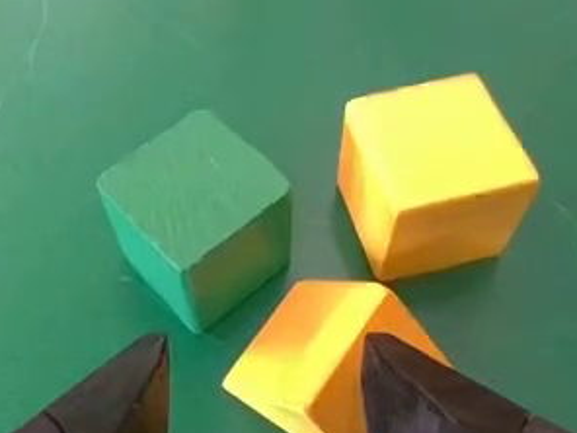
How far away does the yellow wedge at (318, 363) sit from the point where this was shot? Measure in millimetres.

115

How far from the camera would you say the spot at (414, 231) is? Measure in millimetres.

131

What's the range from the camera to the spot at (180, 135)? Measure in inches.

5.1

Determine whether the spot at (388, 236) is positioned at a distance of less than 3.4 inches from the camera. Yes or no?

No.

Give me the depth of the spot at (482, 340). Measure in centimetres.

14.1

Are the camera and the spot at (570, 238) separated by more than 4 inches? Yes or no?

Yes.

